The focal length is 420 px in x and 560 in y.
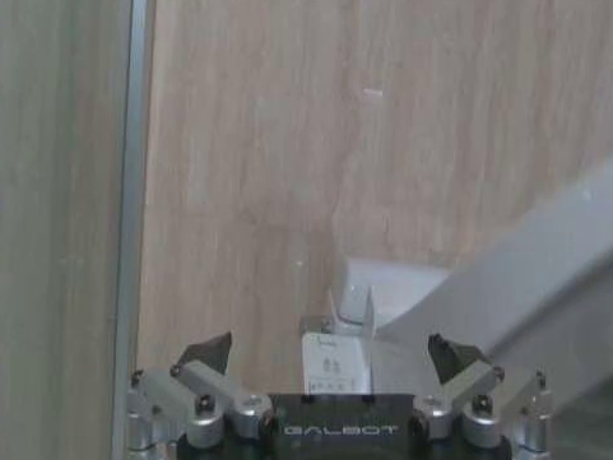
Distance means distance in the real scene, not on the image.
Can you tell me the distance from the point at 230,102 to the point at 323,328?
0.356 m

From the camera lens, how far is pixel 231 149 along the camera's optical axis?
782 mm

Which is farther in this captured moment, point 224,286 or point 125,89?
point 224,286

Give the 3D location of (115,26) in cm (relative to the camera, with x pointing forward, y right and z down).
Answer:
(64.2, -29.9, -23.9)

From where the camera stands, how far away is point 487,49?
30.41 inches

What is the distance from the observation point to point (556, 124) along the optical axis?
0.790m

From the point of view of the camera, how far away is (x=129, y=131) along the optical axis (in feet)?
2.330

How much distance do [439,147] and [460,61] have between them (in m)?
0.127

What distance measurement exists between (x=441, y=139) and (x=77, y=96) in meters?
0.618

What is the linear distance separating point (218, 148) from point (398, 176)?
0.348m

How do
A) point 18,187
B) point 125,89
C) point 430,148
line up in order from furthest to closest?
1. point 430,148
2. point 125,89
3. point 18,187

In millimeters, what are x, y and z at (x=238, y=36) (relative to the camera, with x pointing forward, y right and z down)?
(758, -125, -268)

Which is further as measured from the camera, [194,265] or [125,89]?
[194,265]

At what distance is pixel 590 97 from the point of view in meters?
0.784

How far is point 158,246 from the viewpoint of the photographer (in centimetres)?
79.0

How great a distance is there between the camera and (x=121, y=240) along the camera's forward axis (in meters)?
0.719

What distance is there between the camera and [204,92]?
76.8cm
